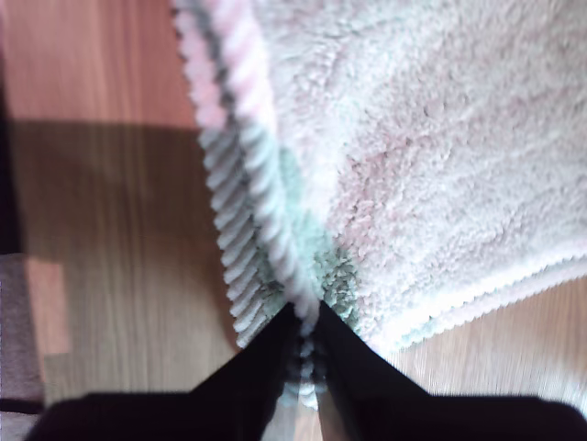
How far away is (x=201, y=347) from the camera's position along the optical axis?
0.135 metres

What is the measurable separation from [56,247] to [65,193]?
1.4cm

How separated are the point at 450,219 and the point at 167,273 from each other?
104mm

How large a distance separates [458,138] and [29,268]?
0.139 metres

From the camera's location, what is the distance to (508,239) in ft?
0.569

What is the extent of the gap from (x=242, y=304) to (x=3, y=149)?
0.076 metres

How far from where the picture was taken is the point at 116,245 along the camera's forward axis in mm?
114

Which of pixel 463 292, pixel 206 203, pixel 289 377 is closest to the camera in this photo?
pixel 289 377

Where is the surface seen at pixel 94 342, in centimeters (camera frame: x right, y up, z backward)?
(-5.8, -3.4, -11.8)

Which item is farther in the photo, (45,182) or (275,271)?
(275,271)

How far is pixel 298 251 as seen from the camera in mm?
130

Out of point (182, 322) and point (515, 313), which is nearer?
point (182, 322)

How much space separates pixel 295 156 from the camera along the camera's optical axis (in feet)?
0.411

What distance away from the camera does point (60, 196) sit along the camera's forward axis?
0.343ft

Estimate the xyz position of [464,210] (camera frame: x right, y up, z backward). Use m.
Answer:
(0.063, 0.005, -0.160)

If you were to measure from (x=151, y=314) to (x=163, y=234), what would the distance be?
2.5cm

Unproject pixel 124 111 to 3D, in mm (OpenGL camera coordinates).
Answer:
(-45, 28, -106)

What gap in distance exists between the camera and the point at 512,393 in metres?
0.233

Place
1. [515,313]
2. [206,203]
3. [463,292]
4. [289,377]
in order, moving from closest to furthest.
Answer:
1. [289,377]
2. [206,203]
3. [463,292]
4. [515,313]

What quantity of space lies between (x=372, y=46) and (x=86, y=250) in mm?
101

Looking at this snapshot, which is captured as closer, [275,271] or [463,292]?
[275,271]

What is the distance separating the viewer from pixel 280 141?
0.122 meters

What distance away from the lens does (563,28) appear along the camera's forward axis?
0.161m
